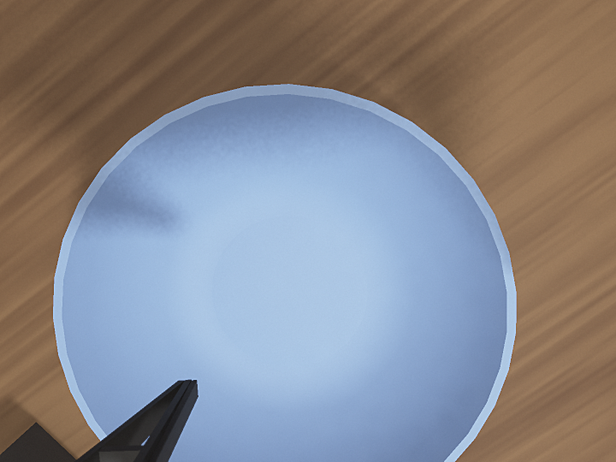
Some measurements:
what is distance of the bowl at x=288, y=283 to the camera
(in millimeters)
181
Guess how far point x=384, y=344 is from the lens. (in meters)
0.182
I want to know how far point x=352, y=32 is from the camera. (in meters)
0.171
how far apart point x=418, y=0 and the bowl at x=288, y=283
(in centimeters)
12.3
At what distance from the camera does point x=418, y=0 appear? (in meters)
0.169
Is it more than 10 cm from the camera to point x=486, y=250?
yes
